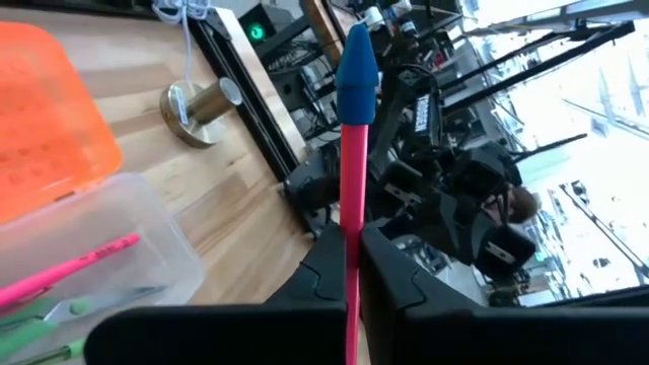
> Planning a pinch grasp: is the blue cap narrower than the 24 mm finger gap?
Yes
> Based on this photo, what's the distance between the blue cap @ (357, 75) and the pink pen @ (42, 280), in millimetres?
277
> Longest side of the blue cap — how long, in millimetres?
25
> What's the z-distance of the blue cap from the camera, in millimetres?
85
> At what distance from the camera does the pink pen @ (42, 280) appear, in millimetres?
234
